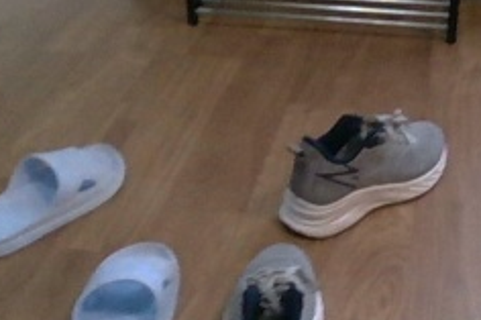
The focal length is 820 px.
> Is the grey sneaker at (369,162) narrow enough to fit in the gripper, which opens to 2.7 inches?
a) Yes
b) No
b) No
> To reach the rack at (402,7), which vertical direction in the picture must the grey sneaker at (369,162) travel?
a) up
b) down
a) up
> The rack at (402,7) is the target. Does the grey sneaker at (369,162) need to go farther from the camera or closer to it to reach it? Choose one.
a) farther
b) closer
a) farther
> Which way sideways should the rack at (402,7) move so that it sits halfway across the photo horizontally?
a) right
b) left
b) left
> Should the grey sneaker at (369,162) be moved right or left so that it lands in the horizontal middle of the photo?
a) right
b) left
b) left
